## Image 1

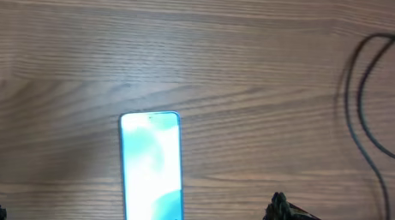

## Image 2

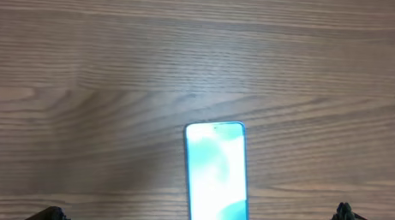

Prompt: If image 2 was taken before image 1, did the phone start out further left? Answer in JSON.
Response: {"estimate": "no"}

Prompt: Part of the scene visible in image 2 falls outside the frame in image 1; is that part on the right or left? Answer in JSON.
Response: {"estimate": "left"}

